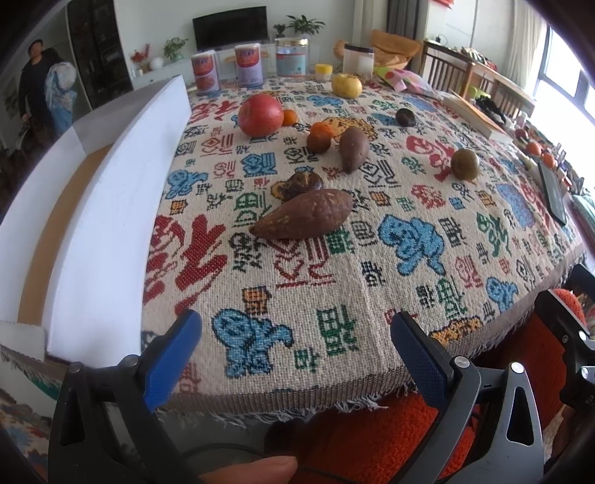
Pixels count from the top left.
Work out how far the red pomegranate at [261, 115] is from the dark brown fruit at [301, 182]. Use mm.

130 mm

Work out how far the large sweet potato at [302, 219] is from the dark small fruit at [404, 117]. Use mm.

321 mm

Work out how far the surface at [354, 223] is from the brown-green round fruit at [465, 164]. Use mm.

204 mm

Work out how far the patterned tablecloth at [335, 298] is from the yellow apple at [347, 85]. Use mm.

432 mm

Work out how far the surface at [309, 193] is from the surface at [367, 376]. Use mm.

151 mm

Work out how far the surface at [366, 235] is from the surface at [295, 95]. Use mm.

380 mm

